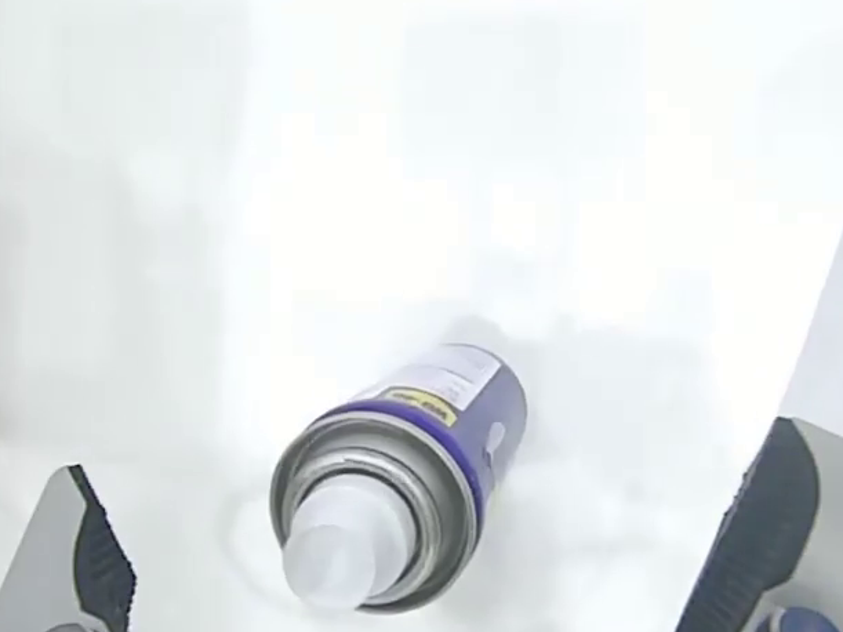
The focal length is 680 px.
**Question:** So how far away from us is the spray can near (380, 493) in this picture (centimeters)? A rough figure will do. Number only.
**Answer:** 12

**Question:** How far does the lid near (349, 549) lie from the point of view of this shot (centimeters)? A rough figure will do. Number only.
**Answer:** 11

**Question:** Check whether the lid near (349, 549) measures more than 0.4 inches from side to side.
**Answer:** yes

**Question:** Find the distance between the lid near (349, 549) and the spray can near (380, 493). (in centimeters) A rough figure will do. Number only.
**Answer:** 1

